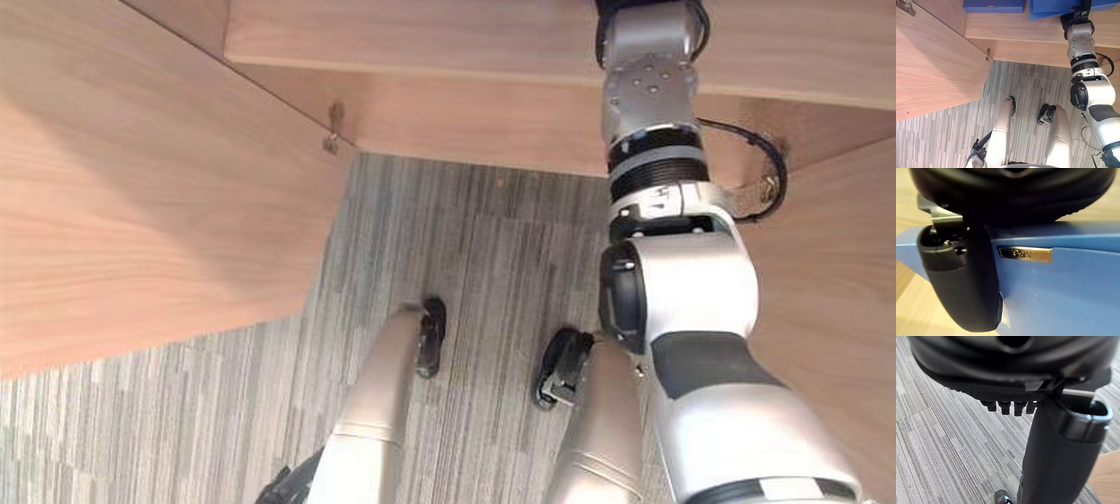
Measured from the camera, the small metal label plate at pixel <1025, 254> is six centimetres away.
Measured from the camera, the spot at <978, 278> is six centimetres away.
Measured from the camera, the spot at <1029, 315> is ten centimetres away.
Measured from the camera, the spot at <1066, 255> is six centimetres away.
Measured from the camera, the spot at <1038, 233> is six centimetres away.
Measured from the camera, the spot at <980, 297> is six centimetres away.
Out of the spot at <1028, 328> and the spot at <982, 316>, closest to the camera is the spot at <982, 316>.
